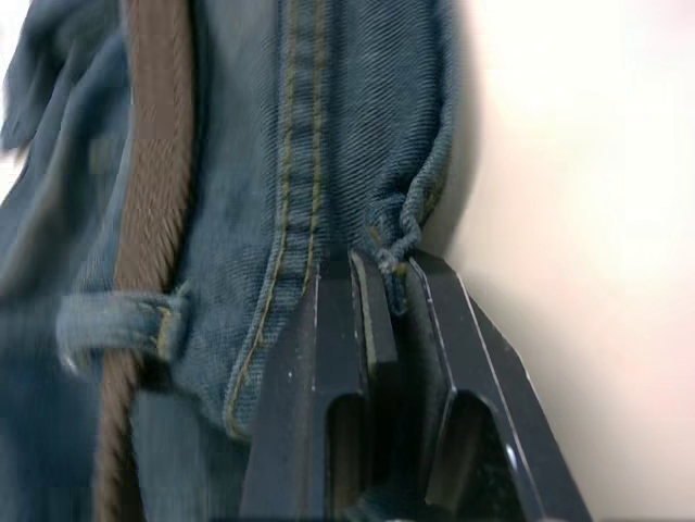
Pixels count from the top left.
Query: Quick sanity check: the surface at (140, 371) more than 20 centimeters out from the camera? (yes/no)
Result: No.
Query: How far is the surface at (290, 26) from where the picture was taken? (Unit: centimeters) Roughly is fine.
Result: 10 centimeters.
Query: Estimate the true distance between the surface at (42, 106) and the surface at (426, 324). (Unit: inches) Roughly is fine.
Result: 11 inches.
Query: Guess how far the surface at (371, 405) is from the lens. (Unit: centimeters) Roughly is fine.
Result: 6 centimeters.
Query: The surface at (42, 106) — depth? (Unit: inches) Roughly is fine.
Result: 10 inches.
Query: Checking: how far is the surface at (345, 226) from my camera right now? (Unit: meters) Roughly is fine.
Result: 0.09 meters.
